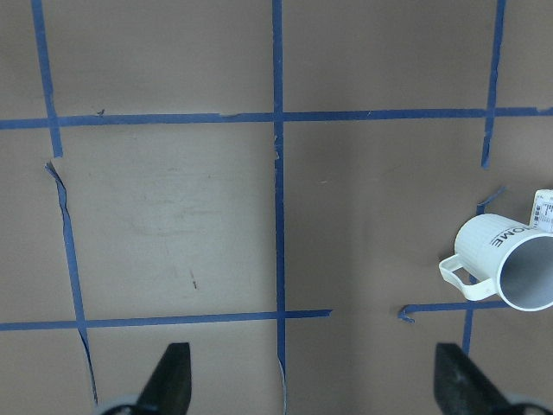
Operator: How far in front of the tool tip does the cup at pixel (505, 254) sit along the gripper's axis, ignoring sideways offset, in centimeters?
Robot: 23.1cm
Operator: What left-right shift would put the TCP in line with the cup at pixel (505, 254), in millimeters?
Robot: right: 207mm
